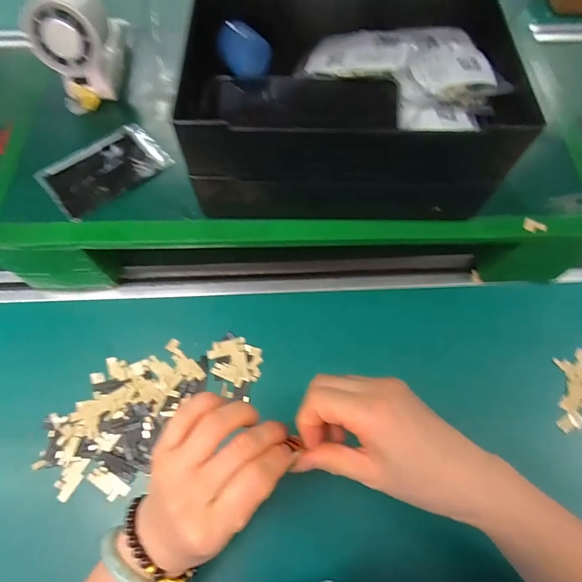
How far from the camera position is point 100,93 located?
1.302ft

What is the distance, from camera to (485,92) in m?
0.300

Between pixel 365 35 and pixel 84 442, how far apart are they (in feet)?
1.490

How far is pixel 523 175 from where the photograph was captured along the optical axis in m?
0.407

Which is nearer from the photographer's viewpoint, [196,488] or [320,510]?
[196,488]

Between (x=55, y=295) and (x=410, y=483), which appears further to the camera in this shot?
(x=55, y=295)

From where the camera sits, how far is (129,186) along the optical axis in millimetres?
364

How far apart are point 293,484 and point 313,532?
4.3cm

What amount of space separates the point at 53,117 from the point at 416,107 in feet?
1.210

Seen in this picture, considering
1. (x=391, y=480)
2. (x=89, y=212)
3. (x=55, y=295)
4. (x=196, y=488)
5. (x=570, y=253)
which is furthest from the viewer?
(x=55, y=295)

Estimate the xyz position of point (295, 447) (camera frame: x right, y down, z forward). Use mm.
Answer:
(3, 101, 246)

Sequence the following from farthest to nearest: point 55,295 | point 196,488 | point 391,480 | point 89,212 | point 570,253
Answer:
point 55,295
point 570,253
point 89,212
point 391,480
point 196,488

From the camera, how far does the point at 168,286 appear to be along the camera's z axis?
44.8cm

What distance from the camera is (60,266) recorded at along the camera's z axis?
0.401 m

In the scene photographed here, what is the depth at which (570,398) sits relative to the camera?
39.8cm

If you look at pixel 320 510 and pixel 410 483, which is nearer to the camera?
pixel 410 483

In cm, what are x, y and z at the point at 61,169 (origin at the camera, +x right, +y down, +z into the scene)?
(-22.3, -11.8, 36.8)

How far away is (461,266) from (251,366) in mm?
278

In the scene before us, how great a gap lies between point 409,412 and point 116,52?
454 millimetres

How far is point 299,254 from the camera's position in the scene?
0.424 meters

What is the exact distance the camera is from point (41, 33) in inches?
13.39

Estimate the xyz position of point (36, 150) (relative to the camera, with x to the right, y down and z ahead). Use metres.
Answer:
(-0.254, -0.140, 0.378)

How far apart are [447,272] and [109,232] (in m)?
0.374
